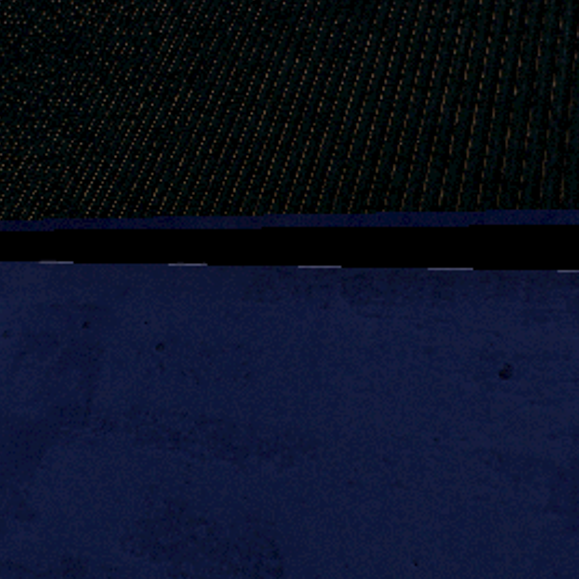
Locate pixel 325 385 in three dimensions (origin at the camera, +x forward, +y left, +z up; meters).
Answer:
(2.77, -0.14, -0.40)

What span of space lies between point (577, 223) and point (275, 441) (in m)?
1.37

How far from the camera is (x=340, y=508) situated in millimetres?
2446

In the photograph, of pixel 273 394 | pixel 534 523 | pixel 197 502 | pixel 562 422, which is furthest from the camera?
pixel 273 394

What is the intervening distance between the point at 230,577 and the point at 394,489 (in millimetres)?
669

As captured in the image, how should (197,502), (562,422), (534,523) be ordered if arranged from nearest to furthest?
(534,523), (562,422), (197,502)

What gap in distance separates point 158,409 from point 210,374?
0.89ft

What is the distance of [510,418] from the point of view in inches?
96.4

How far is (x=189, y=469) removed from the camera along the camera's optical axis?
2737 millimetres

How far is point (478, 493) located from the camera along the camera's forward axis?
2.33m

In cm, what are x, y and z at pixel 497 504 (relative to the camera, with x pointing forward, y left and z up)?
(229, -69, -72)

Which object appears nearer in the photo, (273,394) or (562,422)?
(562,422)

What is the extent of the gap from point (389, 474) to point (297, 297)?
3.07 ft

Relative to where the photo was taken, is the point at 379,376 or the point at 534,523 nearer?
the point at 534,523

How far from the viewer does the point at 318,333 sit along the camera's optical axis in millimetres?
2924

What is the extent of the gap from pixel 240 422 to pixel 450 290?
1.01 m

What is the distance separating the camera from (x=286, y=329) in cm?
299

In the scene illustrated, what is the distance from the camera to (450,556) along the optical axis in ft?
7.34

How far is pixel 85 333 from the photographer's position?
3376 millimetres

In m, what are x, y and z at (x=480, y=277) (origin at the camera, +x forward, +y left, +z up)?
(2.83, -0.77, 0.03)

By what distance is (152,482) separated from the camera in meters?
2.76

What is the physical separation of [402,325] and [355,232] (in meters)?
0.43

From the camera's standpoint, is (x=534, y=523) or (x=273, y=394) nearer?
(x=534, y=523)
